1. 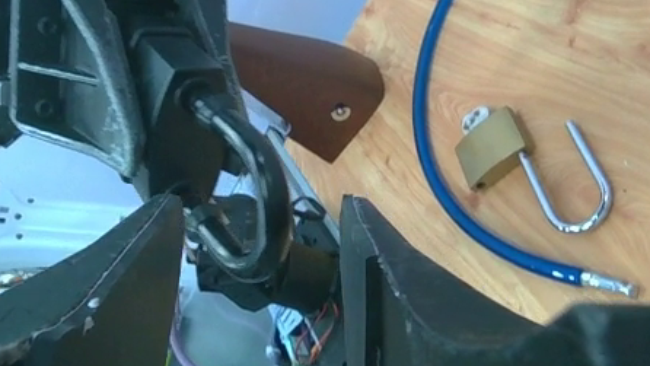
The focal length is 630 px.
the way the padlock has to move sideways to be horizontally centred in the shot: left.
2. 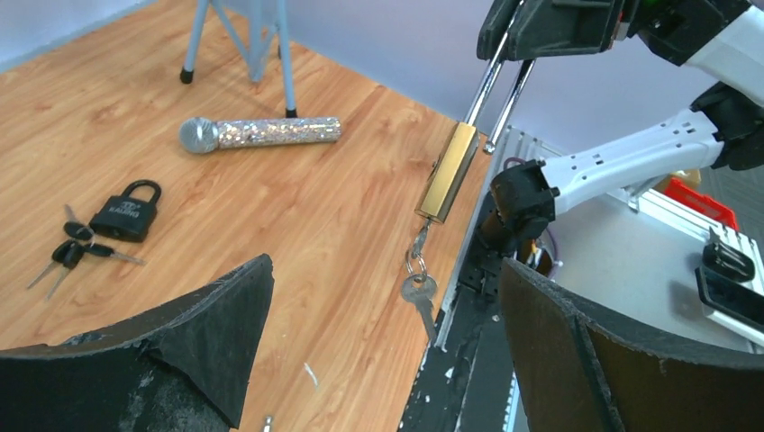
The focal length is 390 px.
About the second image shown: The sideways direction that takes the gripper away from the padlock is right.
